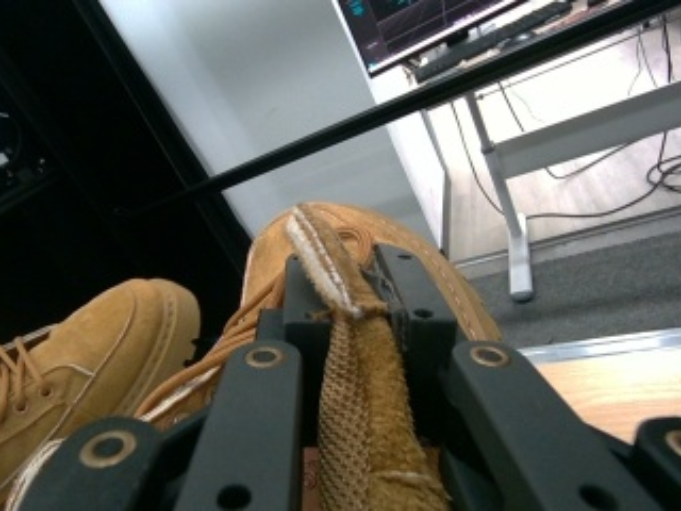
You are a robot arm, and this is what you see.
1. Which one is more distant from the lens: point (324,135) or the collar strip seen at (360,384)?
Given point (324,135) and the collar strip seen at (360,384), the farther one from the lens is point (324,135).
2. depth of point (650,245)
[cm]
From the viewpoint of this photo, point (650,245) is 148.6 centimeters away.
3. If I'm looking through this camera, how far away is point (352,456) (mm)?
Point (352,456) has a depth from the camera of 72 millimeters.
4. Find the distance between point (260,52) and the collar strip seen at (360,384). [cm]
In the real scene, point (260,52) and the collar strip seen at (360,384) are separated by 161.9 centimeters, point to point.
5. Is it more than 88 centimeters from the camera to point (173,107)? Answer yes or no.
Yes.
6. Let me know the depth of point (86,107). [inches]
The estimated depth of point (86,107) from the camera is 52.1 inches.
